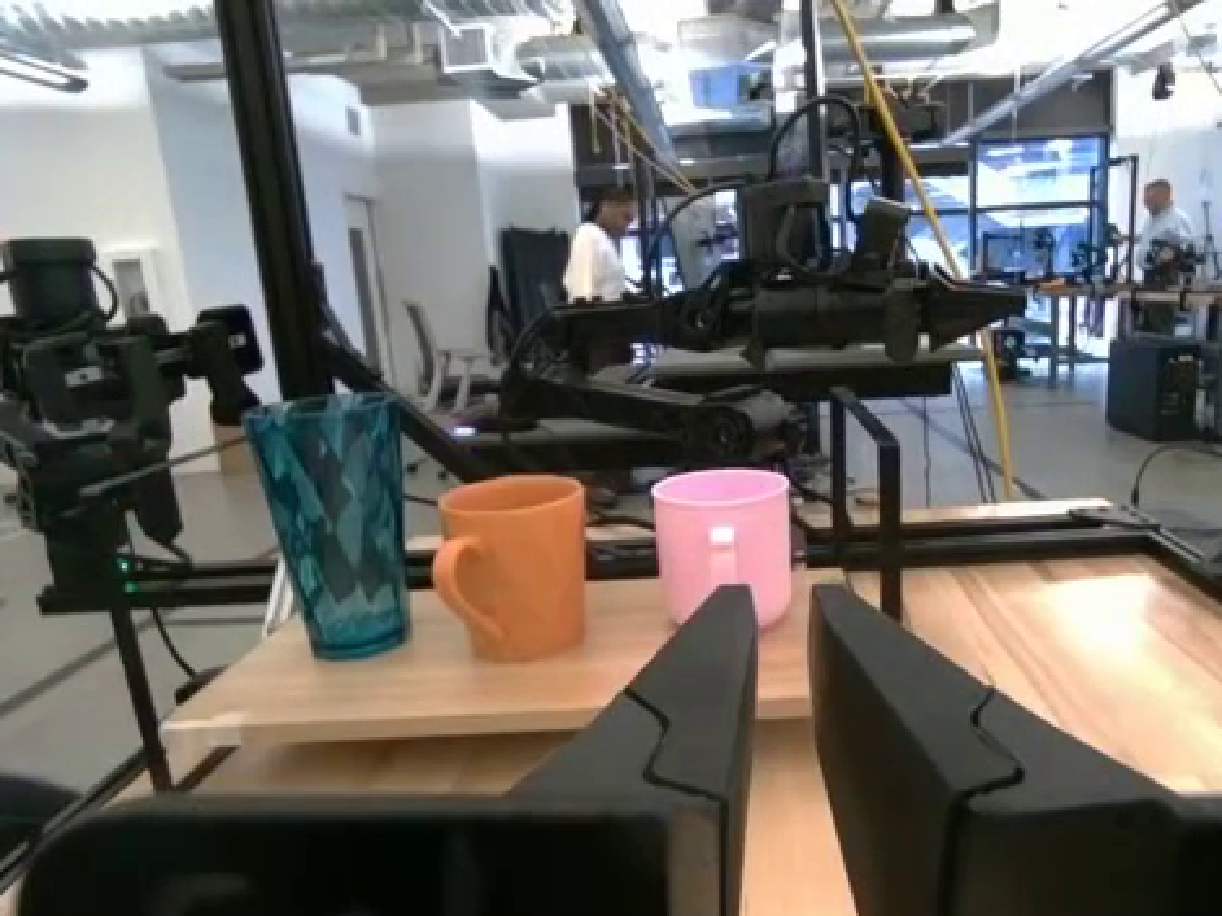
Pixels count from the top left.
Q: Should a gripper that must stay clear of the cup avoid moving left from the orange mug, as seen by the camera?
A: No
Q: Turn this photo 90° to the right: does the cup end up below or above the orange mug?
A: Below
